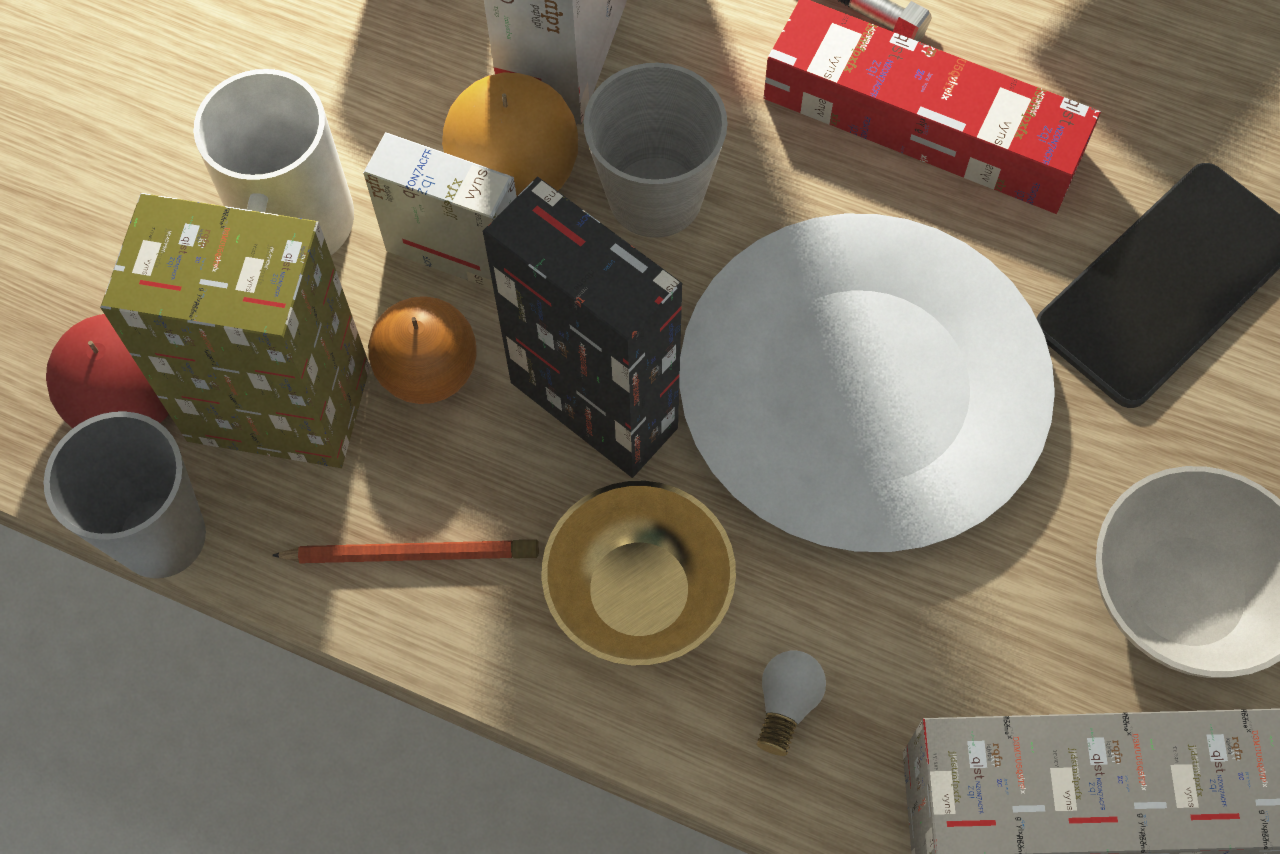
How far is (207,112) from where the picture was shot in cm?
92.9

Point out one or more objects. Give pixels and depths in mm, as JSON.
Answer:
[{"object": "cup", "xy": [125, 491], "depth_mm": 915}, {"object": "bowl", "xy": [638, 572], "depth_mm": 914}]

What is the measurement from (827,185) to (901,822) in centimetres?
37.7

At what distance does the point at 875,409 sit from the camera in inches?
37.46

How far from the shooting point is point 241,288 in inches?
31.70

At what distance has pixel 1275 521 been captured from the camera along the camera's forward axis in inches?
35.21

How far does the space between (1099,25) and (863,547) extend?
388 mm

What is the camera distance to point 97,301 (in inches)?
38.89

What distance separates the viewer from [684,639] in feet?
2.906

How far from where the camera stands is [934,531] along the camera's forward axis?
0.911 m

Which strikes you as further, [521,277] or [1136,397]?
[1136,397]

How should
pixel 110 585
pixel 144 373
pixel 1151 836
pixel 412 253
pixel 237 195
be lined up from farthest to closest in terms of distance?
pixel 110 585 > pixel 412 253 > pixel 237 195 > pixel 144 373 > pixel 1151 836

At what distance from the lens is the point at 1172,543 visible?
3.012 ft

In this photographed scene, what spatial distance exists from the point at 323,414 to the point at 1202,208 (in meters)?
0.522

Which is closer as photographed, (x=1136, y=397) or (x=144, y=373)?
(x=144, y=373)

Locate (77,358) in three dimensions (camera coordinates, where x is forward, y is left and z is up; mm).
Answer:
(902, 299, 36)

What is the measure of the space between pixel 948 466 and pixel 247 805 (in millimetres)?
909

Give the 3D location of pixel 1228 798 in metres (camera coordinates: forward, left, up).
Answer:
(0.793, -0.275, -0.173)
